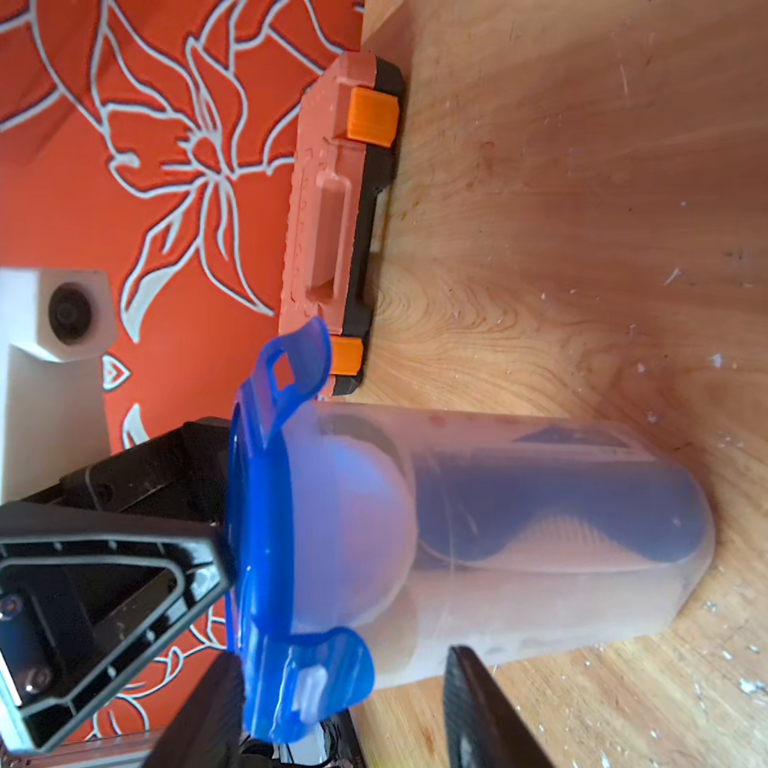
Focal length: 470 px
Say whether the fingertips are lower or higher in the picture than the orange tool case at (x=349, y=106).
lower
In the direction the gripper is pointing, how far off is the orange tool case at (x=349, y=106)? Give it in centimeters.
38.1 cm
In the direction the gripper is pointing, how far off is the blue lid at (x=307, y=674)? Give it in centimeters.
0.5 cm
